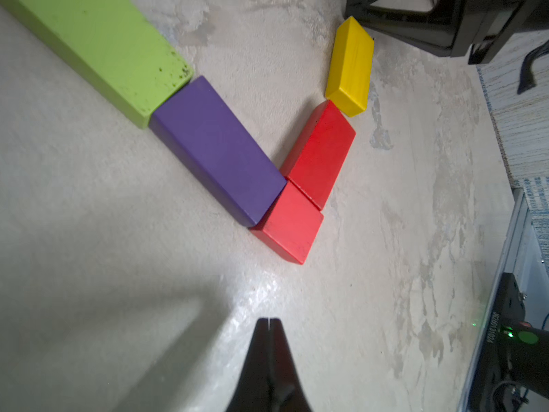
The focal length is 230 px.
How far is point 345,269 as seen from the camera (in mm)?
159

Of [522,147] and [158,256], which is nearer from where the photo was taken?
[158,256]

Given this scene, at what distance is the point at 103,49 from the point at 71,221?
5.8 centimetres

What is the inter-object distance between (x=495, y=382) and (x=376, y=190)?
27.3 cm

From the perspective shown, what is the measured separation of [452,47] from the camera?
0.155 m

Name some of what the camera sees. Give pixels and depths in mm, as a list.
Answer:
- lime green block [102, 53]: 79 mm
- yellow block [350, 67]: 162 mm
- purple block [216, 149]: 99 mm
- light red square block [291, 224]: 118 mm

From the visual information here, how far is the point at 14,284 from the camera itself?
0.240 ft

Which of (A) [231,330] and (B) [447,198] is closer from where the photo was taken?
(A) [231,330]

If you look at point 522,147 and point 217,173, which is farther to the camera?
point 522,147

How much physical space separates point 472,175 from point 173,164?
379mm

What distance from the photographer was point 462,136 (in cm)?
30.5

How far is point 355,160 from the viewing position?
17.7 centimetres

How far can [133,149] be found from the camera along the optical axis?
9.5 centimetres

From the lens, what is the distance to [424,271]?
21.8 cm

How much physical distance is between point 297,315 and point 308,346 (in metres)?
0.019

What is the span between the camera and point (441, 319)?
229 mm

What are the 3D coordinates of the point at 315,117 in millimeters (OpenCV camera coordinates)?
(26, -52, 144)

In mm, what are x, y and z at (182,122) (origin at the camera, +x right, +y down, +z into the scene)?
(-37, -32, 92)
